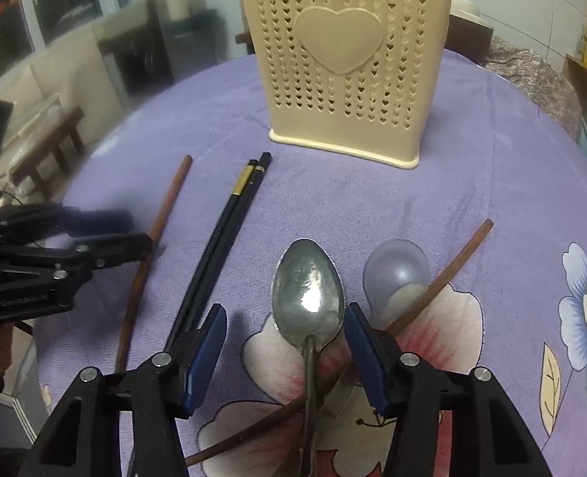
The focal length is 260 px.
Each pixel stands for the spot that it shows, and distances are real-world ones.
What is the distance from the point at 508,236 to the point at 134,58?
1.152 metres

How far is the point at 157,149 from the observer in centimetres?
23.8

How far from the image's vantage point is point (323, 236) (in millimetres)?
159

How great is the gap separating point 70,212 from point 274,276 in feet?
0.507

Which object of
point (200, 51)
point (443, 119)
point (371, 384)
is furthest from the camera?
point (200, 51)

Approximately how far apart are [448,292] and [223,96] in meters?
0.326

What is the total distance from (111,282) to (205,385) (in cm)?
11.9

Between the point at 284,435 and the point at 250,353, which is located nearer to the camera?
the point at 284,435

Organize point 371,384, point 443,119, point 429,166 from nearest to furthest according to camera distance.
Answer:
1. point 371,384
2. point 429,166
3. point 443,119

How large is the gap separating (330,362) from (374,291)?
0.044 m

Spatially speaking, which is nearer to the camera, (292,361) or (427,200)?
(292,361)

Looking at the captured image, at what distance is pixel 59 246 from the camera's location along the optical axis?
17.2cm

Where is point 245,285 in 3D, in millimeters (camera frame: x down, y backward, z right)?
(26, -143, -27)

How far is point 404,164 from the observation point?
0.188 meters

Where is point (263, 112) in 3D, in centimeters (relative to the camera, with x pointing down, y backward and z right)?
(-13.5, -25.7, -3.1)

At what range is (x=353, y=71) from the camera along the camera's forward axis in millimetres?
145

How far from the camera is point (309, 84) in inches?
6.63

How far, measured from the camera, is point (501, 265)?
0.134 m

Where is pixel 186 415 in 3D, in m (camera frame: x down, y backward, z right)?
(0.052, -0.060, -0.031)

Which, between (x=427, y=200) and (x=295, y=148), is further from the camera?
(x=295, y=148)

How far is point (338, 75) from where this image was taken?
153 millimetres

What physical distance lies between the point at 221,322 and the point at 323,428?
0.068 m

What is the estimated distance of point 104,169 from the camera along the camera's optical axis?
235 mm
